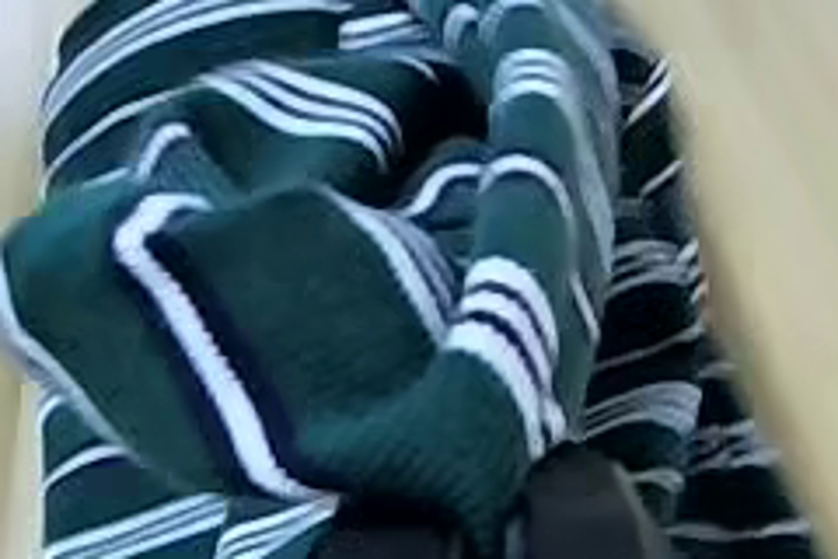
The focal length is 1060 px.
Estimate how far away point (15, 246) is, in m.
0.097
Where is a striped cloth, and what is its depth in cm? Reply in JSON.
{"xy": [357, 239], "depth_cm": 9.5}
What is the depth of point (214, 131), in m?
0.163
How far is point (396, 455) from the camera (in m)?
0.081
